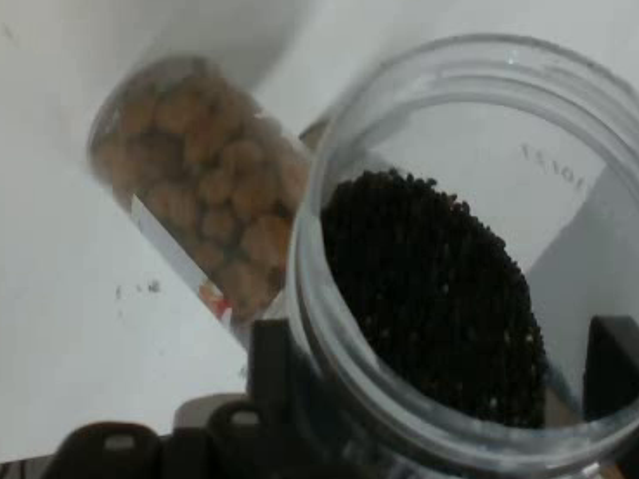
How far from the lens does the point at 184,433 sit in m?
0.147

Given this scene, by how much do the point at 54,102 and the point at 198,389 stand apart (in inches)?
9.72

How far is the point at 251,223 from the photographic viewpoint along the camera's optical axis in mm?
338

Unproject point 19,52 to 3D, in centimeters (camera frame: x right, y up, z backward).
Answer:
(-9.4, 5.9, -32.8)

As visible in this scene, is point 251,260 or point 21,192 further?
point 21,192

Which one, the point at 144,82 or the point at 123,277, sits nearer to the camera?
the point at 144,82

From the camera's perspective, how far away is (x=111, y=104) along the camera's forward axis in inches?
14.51

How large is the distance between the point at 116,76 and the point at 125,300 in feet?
0.416

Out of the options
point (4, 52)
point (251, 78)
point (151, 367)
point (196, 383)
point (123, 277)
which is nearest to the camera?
point (4, 52)

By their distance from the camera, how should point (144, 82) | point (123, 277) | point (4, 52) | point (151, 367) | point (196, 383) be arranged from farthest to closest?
point (196, 383) → point (151, 367) → point (123, 277) → point (144, 82) → point (4, 52)

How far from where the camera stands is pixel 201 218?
1.132ft

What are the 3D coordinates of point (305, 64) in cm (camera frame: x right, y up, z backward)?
(-0.6, 7.2, -43.0)

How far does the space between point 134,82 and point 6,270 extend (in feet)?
0.292

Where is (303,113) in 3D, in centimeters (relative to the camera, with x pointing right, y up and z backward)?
(-0.7, 5.5, -45.3)

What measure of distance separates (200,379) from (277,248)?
0.783ft

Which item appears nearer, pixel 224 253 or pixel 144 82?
pixel 224 253

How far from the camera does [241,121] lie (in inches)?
14.18

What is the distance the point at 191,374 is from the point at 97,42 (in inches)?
9.44

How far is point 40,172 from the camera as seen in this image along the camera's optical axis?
36.9 centimetres

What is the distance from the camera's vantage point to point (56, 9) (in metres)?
0.327

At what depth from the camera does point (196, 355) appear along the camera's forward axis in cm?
53.4

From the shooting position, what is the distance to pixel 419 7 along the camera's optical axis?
458 millimetres

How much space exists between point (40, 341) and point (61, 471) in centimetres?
31.9
